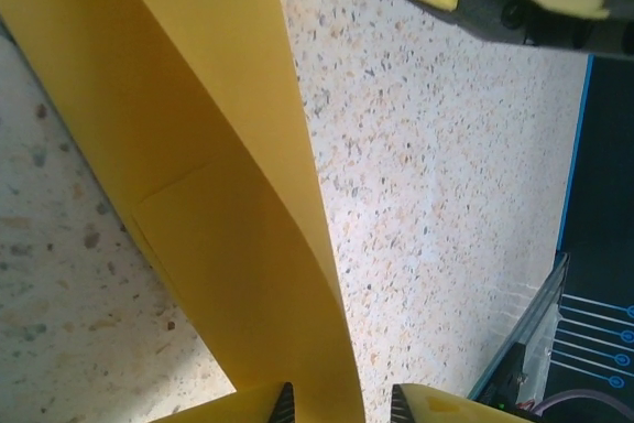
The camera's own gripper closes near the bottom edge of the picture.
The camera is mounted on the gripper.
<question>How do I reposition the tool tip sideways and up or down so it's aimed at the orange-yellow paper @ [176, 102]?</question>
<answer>Just 1.0 inches to the left and 2.5 inches up.</answer>
